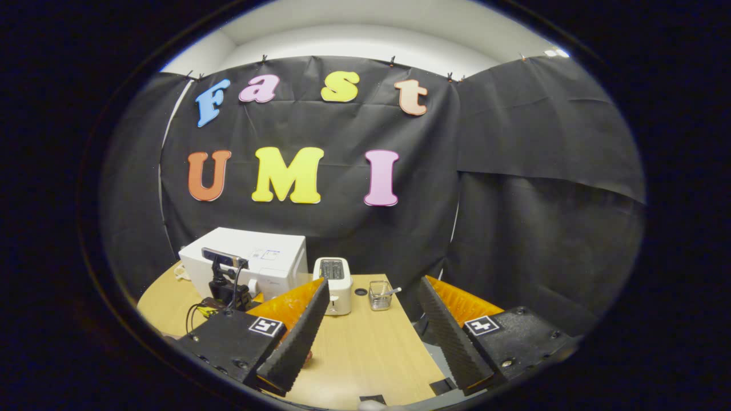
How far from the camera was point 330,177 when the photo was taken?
850 mm

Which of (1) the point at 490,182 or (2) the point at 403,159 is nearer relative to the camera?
(1) the point at 490,182

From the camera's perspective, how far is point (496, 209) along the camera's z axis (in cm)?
64.9

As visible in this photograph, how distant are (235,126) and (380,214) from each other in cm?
92.0

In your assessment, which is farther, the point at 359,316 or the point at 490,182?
the point at 490,182

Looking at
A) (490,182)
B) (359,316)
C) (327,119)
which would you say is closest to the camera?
(359,316)

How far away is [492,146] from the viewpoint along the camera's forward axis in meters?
0.632

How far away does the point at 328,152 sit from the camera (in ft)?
2.733

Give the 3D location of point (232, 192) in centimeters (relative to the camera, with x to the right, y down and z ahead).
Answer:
(-65.4, -9.5, 70.7)

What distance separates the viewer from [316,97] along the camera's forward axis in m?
0.751

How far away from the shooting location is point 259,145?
740 millimetres

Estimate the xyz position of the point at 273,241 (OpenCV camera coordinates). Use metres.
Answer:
(-0.333, 0.129, 0.581)

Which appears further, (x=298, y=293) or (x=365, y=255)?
(x=365, y=255)

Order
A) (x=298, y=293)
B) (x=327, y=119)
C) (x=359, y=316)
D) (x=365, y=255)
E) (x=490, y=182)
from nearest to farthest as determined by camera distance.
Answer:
(x=298, y=293)
(x=359, y=316)
(x=490, y=182)
(x=327, y=119)
(x=365, y=255)

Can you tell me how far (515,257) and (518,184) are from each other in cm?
33.0

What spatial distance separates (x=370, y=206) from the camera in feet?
2.927

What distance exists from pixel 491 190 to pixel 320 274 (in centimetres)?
79.9

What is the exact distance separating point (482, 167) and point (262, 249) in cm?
96.9

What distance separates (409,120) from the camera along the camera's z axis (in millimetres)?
836

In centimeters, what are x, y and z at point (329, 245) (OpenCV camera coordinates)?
(-19.2, 20.7, 90.0)

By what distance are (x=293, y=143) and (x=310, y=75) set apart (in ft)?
1.588

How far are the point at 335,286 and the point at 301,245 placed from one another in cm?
20.9

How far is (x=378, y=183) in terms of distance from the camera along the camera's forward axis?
34.25 inches
